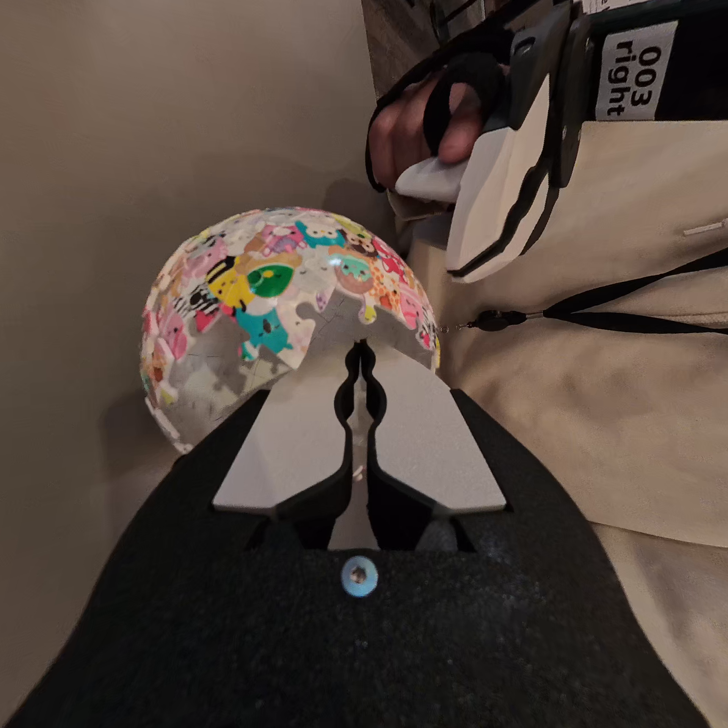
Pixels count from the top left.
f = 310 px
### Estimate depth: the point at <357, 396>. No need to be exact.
Close to 12 cm.

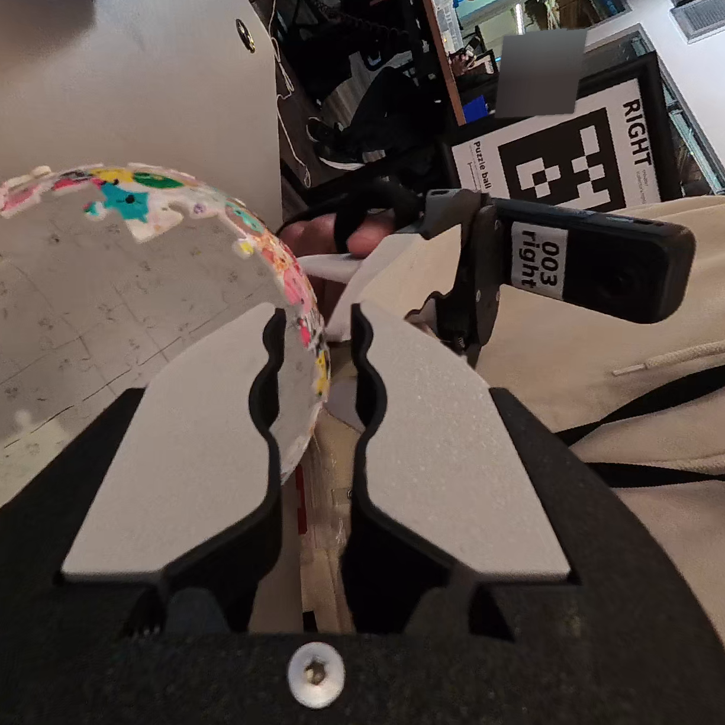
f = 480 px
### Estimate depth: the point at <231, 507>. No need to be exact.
Close to 7 cm.

